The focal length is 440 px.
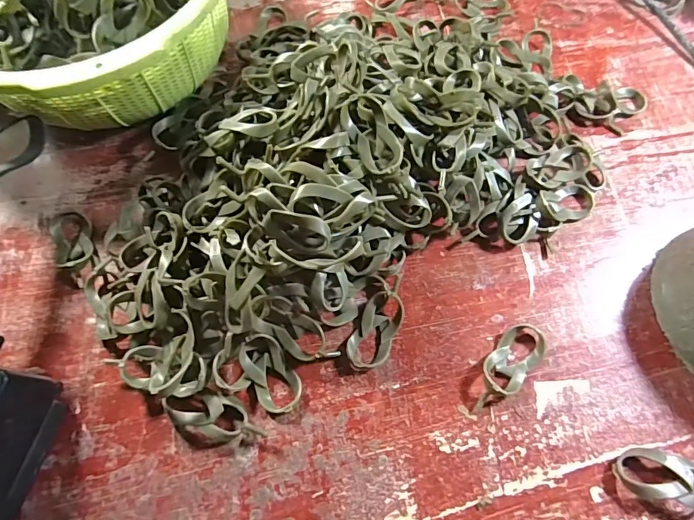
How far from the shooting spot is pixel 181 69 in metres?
0.272

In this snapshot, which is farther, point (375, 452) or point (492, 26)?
point (492, 26)

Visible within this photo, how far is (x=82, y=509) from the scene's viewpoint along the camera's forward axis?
0.722 feet

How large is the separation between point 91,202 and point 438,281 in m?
0.228

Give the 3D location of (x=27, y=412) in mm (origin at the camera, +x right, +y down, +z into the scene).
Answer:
(-150, 72, 214)

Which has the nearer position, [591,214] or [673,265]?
[673,265]

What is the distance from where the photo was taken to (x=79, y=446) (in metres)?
0.231

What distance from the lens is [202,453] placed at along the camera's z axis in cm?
22.6

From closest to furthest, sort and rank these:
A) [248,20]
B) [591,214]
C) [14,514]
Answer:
[14,514], [591,214], [248,20]

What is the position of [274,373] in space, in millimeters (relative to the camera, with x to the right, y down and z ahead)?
(-39, 61, 239)

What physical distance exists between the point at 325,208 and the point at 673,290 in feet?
0.629

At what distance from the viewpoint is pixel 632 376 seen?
228 millimetres

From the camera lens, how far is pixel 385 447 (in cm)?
22.2

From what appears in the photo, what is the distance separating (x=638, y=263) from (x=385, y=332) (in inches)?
6.11

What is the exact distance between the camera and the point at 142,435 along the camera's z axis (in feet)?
0.761

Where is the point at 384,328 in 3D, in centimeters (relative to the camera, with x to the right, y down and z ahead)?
(2.1, 3.8, 24.5)

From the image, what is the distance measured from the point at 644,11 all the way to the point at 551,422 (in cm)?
32.4

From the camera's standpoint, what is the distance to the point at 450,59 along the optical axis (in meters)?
0.277

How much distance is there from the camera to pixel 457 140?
237 millimetres

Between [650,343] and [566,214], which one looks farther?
[566,214]

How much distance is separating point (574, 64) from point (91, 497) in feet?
1.327

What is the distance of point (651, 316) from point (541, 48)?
0.210 m

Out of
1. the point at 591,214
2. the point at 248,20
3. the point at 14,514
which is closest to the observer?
the point at 14,514
